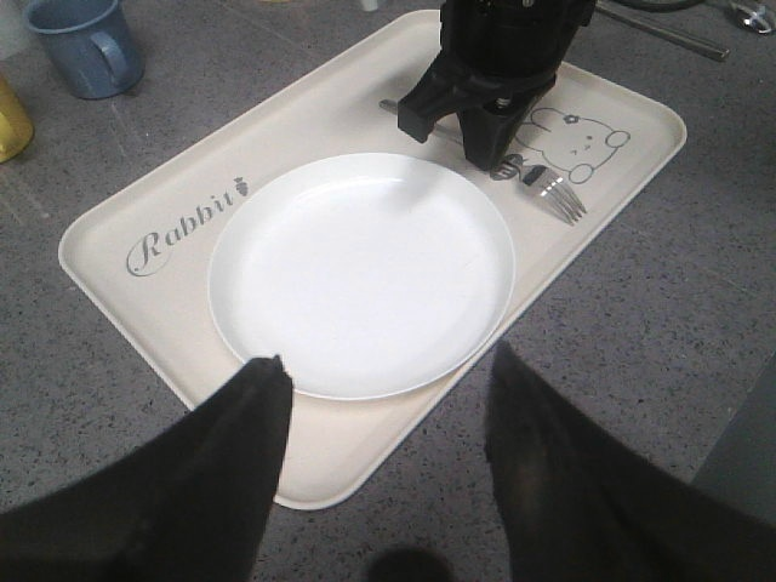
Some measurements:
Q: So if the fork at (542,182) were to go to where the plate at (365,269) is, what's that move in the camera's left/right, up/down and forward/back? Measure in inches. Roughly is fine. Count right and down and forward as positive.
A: [-5, 2, -1]
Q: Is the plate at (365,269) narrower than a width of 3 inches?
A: No.
